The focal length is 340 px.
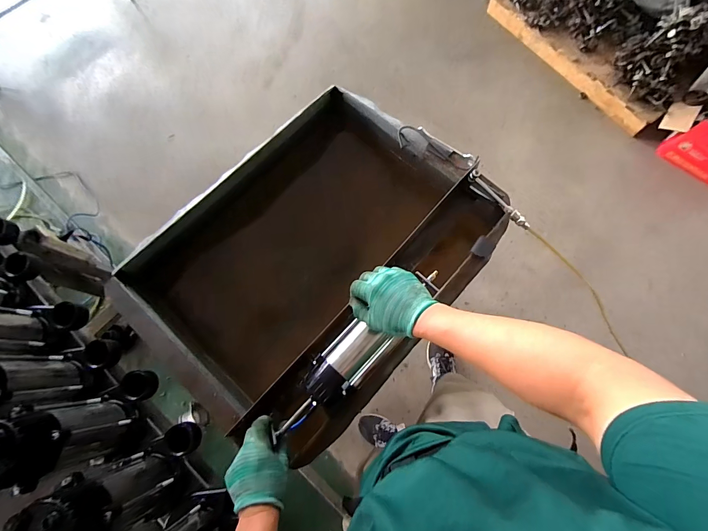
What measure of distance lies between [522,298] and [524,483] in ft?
4.310

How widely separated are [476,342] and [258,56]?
208.7 centimetres

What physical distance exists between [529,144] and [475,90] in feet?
1.257

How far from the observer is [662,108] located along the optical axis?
1530 mm

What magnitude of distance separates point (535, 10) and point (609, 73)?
488 millimetres

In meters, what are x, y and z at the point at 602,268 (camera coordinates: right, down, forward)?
(1.121, 0.014, 1.487)

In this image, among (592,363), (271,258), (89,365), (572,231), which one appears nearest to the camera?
(592,363)

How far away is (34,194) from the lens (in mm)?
1661

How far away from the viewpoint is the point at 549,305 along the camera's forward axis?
4.705 feet

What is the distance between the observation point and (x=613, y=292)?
1.482m

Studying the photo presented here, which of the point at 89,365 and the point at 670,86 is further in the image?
the point at 670,86

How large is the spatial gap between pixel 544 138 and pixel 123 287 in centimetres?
187.5

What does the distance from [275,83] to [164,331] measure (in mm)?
1608

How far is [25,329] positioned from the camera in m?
0.724

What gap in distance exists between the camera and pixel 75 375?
65.7cm

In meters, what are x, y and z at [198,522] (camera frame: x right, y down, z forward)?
(-0.256, 0.428, 0.576)

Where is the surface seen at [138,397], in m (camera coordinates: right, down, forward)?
(-0.389, 0.240, 0.641)

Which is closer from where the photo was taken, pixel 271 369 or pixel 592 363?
pixel 592 363

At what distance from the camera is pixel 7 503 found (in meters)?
0.661

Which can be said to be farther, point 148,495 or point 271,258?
point 271,258

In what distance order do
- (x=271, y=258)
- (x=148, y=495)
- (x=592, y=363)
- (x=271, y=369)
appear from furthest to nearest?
(x=271, y=258) > (x=271, y=369) > (x=148, y=495) > (x=592, y=363)

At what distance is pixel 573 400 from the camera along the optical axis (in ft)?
1.090

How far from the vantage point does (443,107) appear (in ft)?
5.466
